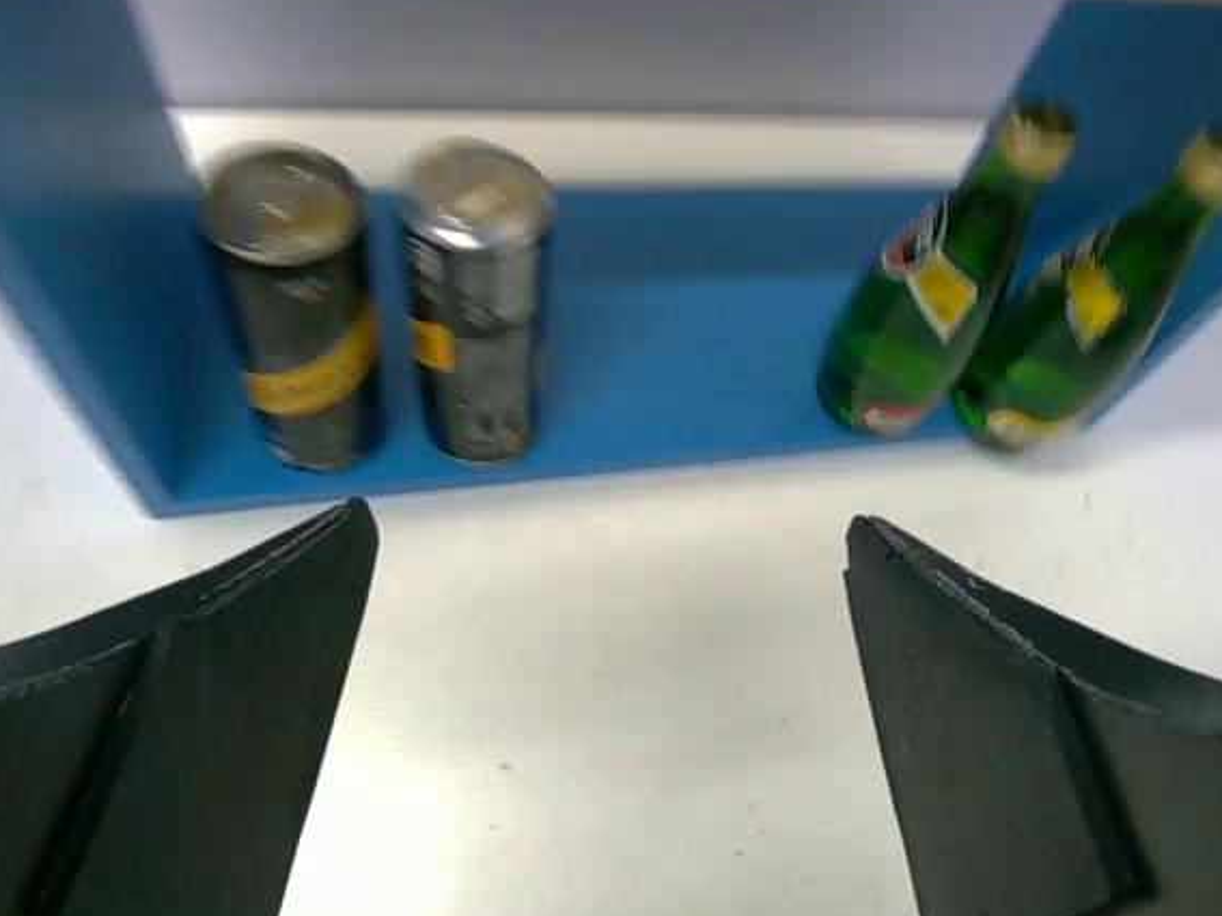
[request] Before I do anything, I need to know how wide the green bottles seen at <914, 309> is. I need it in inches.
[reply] 2.0 inches
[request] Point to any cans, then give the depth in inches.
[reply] <294, 309>, 11.4 inches
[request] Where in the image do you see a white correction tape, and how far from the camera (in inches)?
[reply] I can't find the white correction tape in this picture.
